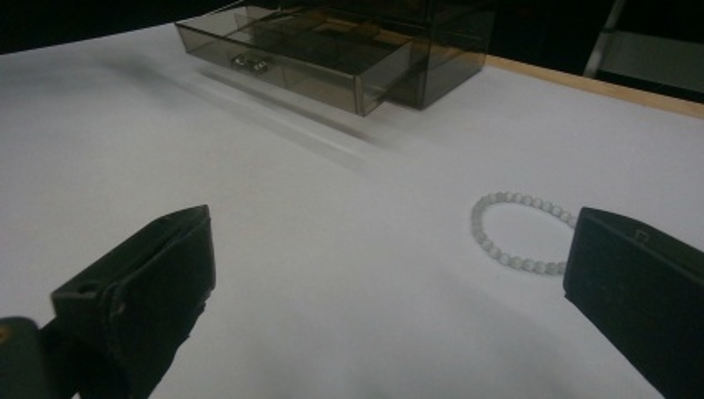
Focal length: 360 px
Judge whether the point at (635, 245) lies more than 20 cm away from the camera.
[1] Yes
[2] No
[2]

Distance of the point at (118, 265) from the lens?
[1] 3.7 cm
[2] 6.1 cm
[2]

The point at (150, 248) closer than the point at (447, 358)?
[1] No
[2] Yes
[2]

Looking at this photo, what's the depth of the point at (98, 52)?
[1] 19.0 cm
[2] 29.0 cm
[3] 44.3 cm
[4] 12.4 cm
[3]

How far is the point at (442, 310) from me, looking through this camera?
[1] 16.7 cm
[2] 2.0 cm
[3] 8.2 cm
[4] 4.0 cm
[1]

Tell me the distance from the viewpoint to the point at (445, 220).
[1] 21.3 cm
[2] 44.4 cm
[1]

